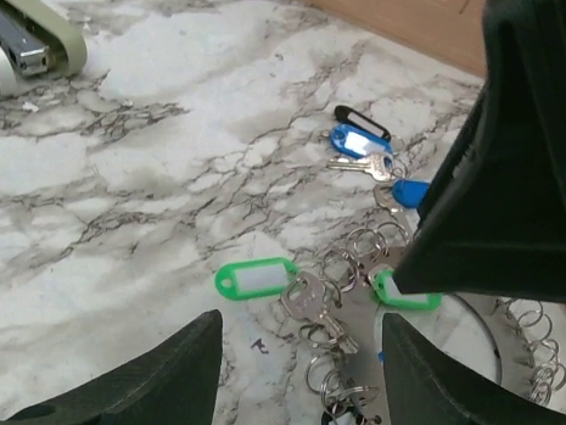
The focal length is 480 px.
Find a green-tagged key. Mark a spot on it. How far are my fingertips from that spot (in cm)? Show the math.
Where the fingertips would meet: at (301, 323), depth ≈ 14.9 cm
Green-tagged key: at (261, 278), depth ≈ 26.9 cm
Ahead = object depth − fingertip depth = 26.9 − 14.9 = 12.0 cm
Right of the fingertips ≈ -2.8 cm
Down from the fingertips ≈ -1.0 cm
Distance = √(ahead² + right² + down²) = √(12.0² + (-2.8)² + (-1.0)²) = 12.4 cm
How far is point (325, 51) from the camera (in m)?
0.403
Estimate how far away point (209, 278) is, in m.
0.260
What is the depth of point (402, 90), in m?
0.410
